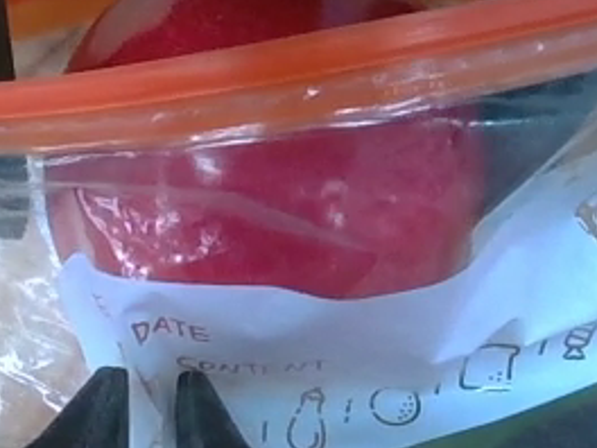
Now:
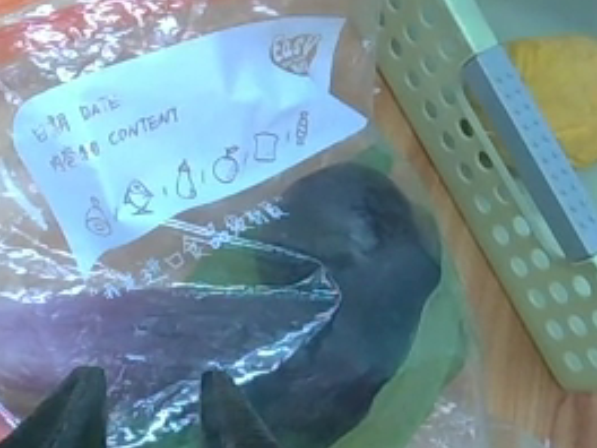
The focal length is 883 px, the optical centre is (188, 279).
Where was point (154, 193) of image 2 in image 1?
out of view
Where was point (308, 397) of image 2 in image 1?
out of view
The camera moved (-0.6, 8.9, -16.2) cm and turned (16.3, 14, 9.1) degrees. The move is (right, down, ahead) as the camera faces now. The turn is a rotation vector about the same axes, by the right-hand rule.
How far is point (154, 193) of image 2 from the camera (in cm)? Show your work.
Same point in image 1: out of view, so can't triangulate
Estimated depth ≈ 27.0 cm
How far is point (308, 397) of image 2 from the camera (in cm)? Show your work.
Same point in image 1: out of view, so can't triangulate
Estimated depth ≈ 26.5 cm
